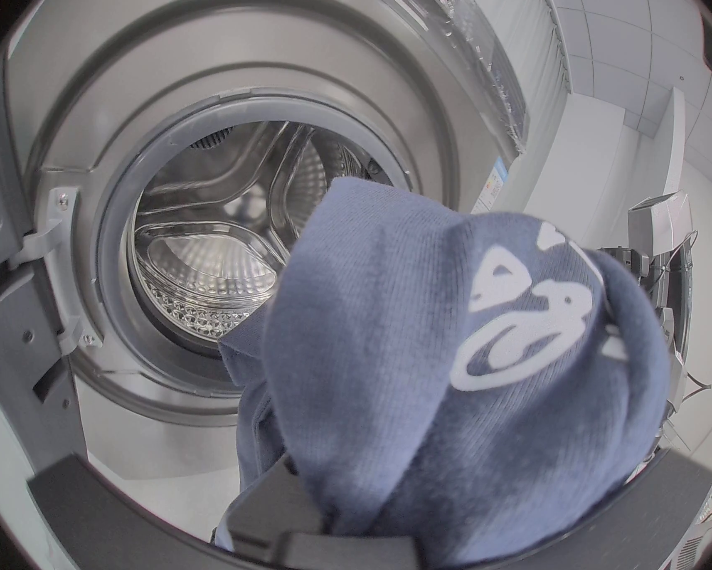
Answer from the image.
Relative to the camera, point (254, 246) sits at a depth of 44.3 centimeters.
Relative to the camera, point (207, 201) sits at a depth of 33.7 centimeters.
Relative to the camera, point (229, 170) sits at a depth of 32.7 centimeters.
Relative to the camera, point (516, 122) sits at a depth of 21.3 centimeters.
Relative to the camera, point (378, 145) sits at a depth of 15.9 centimeters.
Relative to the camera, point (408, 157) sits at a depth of 18.8 centimeters.
